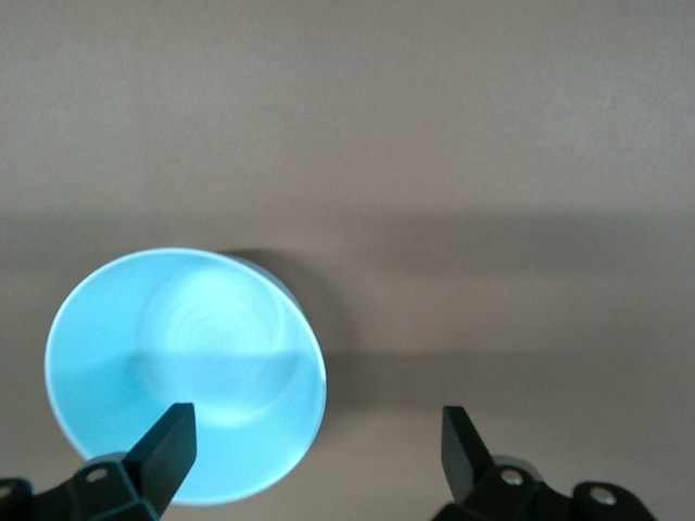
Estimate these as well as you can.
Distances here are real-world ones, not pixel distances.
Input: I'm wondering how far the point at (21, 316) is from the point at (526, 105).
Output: 27.7cm.
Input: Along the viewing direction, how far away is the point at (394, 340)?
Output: 22.0cm.
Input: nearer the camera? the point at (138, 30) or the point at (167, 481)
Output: The point at (167, 481).
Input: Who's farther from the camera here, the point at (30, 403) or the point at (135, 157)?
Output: The point at (30, 403).
